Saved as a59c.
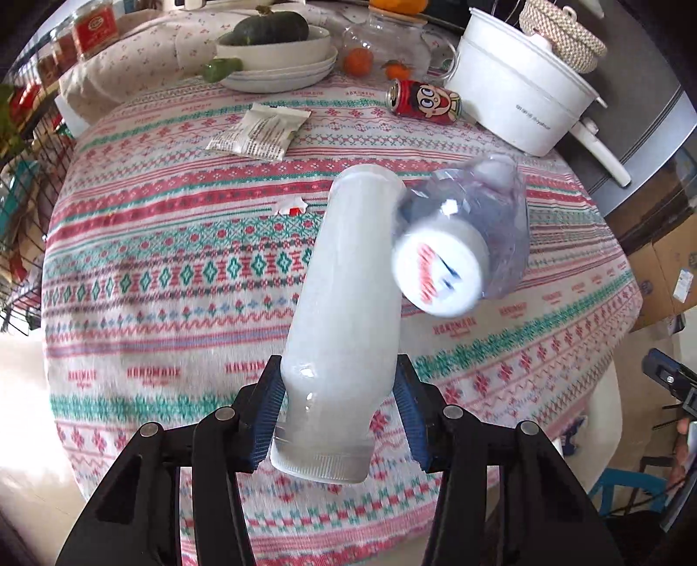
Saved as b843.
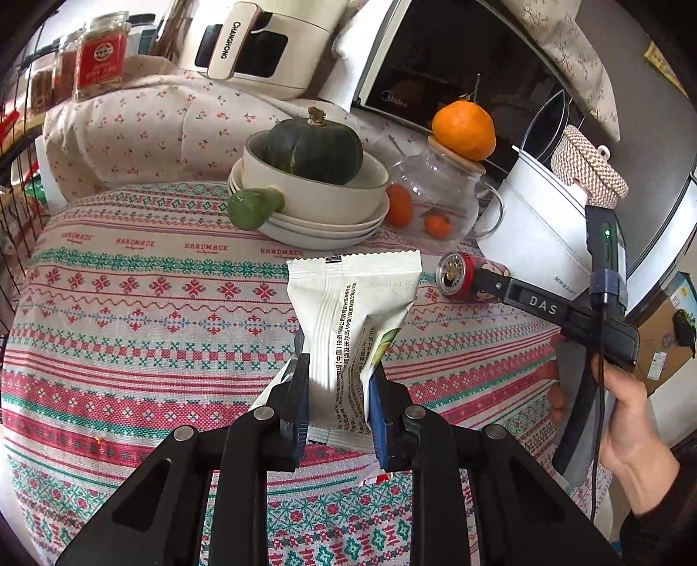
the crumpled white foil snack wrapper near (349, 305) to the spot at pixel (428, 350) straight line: 0.154 meters
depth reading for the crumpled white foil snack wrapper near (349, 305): 0.101 meters
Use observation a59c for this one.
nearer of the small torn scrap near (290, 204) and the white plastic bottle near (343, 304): the white plastic bottle
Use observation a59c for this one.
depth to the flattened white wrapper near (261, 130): 0.212 meters
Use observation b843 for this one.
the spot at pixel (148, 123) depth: 0.227 meters
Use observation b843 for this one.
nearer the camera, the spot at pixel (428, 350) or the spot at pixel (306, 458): the spot at pixel (306, 458)
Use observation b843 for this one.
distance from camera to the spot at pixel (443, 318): 0.261 meters
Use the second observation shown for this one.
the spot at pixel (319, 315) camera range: 0.102 meters
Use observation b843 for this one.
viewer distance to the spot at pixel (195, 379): 0.144 meters
